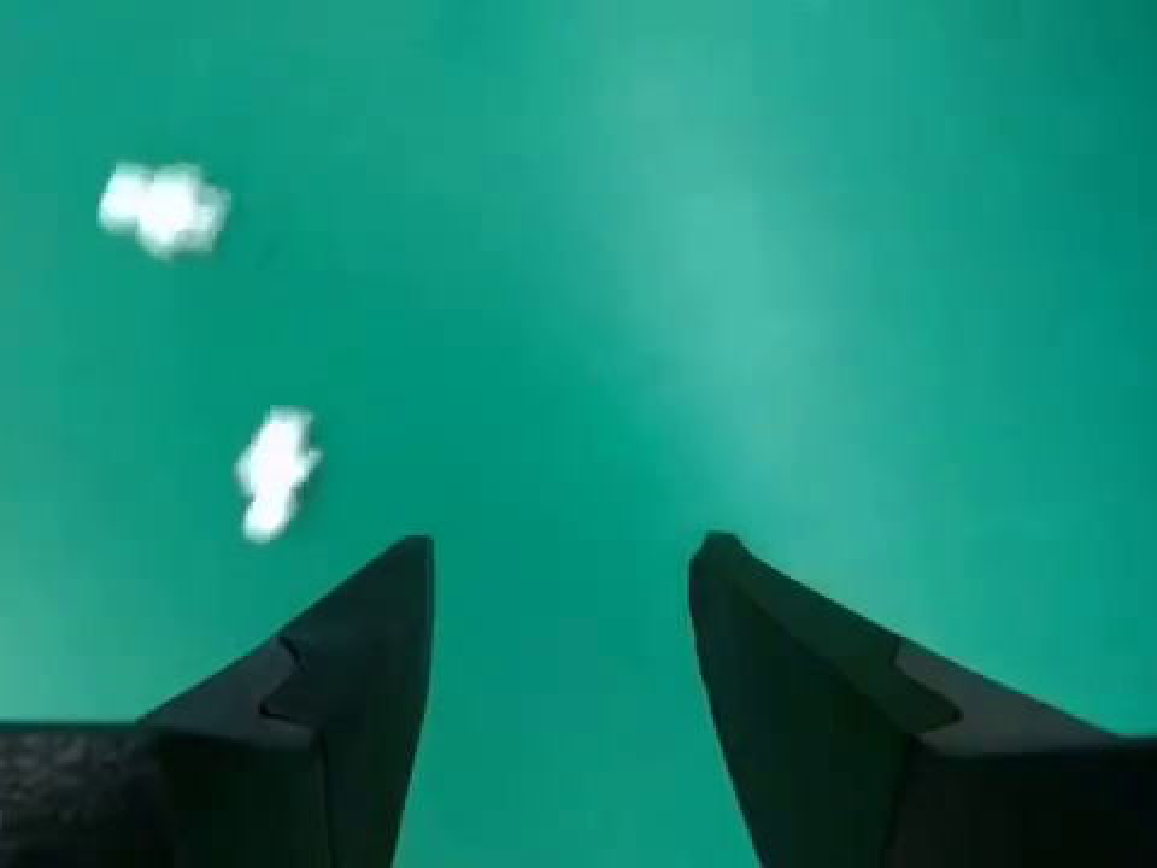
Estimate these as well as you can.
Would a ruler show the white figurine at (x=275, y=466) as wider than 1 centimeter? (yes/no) Yes.
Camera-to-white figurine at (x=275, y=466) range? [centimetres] 24.6 centimeters.
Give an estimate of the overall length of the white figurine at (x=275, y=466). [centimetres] 4.3 centimeters.
